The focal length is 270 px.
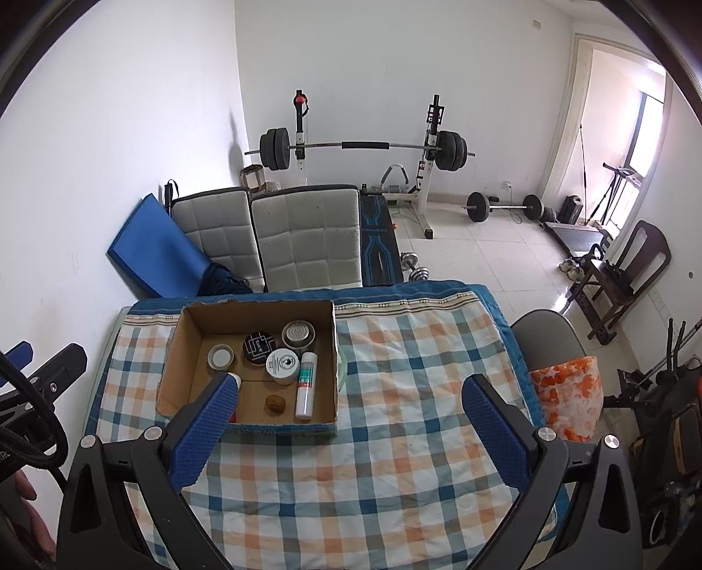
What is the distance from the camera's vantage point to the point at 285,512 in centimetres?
34.5

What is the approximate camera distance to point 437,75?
1464 mm

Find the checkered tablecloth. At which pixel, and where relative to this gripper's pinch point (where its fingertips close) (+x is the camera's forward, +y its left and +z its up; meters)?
[395, 439], offset (0.314, -0.085, -0.221)

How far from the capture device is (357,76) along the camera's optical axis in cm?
149.5

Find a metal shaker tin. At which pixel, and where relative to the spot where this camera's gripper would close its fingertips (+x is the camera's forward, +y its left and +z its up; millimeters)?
(299, 334), offset (398, 99, -35)

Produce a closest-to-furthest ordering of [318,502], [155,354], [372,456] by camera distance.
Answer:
[318,502] < [372,456] < [155,354]

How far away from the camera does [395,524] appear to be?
333mm

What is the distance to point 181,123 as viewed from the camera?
0.880 m

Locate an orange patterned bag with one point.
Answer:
[566, 395]

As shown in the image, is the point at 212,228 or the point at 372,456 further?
the point at 212,228

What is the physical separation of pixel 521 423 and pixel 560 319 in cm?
60.7

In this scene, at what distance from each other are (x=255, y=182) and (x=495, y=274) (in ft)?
6.216

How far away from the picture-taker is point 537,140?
179.7 centimetres

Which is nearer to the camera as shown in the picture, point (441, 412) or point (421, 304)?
point (441, 412)

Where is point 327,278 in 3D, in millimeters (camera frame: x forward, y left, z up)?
(1077, 86, 81)

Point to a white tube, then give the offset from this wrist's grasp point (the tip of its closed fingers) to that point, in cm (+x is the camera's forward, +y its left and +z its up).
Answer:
(306, 386), offset (35.3, 7.9, -12.7)

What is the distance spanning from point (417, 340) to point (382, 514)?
0.373 meters

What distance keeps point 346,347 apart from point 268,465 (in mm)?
292

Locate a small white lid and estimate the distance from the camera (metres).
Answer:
(220, 356), 0.519 metres

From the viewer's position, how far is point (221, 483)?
0.368m

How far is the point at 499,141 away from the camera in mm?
1870

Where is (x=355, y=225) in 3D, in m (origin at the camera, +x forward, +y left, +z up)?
(0.931, -0.023, 0.259)

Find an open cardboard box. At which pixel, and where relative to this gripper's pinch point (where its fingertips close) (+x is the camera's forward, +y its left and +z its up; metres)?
(176, 364), offset (0.319, 0.344, -0.095)
